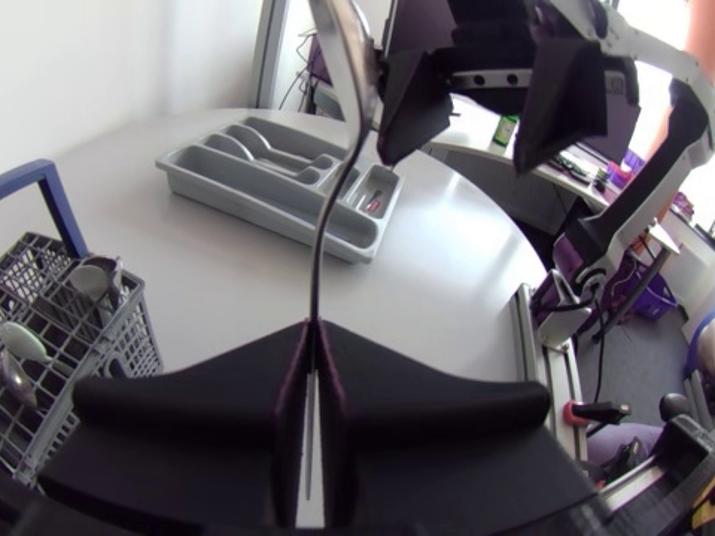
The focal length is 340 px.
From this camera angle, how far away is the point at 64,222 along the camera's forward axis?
16.6 cm

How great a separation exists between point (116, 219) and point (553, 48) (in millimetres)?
523

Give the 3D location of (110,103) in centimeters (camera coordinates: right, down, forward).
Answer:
(-56.0, -37.7, 55.6)

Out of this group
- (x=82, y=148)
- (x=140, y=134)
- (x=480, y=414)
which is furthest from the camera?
(x=140, y=134)

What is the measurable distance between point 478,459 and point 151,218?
0.501 m

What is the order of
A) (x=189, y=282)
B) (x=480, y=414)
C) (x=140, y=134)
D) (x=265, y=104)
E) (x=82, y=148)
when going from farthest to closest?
1. (x=265, y=104)
2. (x=140, y=134)
3. (x=82, y=148)
4. (x=189, y=282)
5. (x=480, y=414)

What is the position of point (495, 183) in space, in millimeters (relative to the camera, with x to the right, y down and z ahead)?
(1010, -584, 2251)

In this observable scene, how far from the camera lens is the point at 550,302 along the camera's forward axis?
1.288 feet

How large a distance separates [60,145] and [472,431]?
2.626 feet

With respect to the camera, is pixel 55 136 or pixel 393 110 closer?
pixel 393 110

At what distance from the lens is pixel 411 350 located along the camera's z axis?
0.378 meters

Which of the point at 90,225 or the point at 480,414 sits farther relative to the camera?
the point at 90,225

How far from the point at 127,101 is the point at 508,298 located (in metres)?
0.917

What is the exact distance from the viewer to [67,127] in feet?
1.511

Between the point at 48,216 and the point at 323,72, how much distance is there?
1174mm

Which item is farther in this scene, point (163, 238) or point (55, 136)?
point (55, 136)

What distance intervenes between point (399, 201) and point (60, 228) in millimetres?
551

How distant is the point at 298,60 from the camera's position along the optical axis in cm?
128.5

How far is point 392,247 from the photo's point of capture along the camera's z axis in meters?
0.513

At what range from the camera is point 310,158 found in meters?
0.649

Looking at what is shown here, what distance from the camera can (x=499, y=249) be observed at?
0.599m

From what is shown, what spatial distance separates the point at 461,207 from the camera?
0.682 metres

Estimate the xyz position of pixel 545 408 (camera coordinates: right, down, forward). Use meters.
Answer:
(0.029, 0.021, 0.042)
